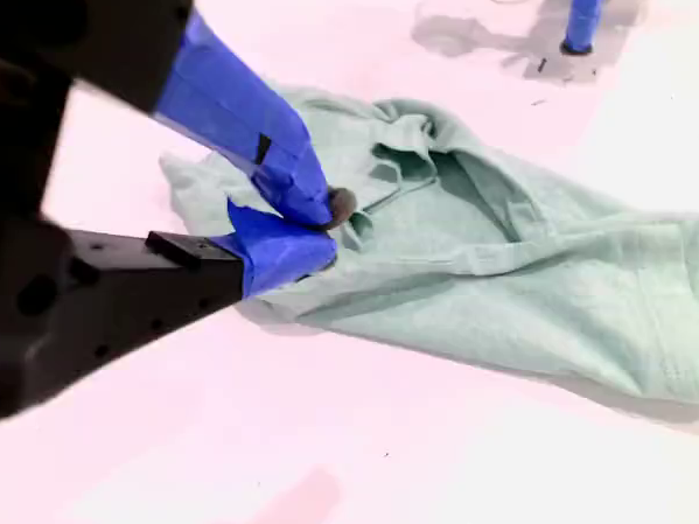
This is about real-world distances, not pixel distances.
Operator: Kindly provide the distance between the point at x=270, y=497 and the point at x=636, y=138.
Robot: Approximately 241 millimeters.
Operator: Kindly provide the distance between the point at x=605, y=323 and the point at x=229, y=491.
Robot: Approximately 161 millimeters.
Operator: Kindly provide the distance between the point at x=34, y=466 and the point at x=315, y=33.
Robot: Approximately 311 millimeters.
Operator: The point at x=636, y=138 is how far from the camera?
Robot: Approximately 239 millimeters.
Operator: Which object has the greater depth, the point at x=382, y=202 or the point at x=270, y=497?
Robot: The point at x=382, y=202.
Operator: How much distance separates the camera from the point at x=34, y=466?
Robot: Approximately 230 millimeters.
